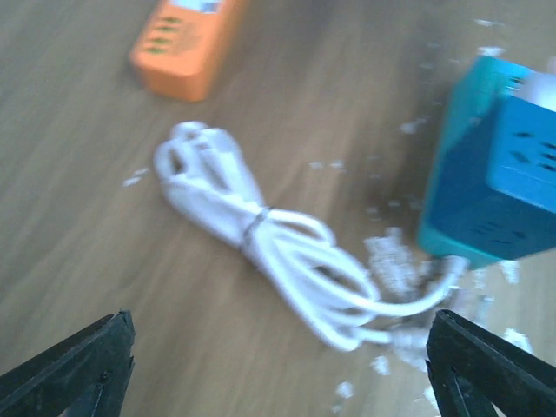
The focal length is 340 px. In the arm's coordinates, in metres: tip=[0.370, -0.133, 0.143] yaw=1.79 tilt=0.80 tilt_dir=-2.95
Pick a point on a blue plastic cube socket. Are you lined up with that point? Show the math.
Blue plastic cube socket: pixel (489, 213)
Spot straight below the gripper: (274, 336)
Error right in the image ≈ 0.108 m
Error up in the image ≈ 0.057 m
Image right, in the arm's axes = (cos(yaw), sin(yaw)) = (cos(1.79), sin(1.79)) = (-0.217, 0.976)
Image up, in the arm's axes = (-sin(yaw), cos(yaw)) = (-0.976, -0.217)
Move = error right × image right + error up × image up = 0.108 × (-0.217, 0.976) + 0.057 × (-0.976, -0.217) = (-0.079, 0.093) m
Goal = tip + move = (0.370, -0.133) + (-0.079, 0.093) = (0.291, -0.040) m
Distance to move = √((-0.079)² + 0.093²) = 0.122 m
Lined up (within 0.02 m)? 0.122 ≥ 0.02, so no
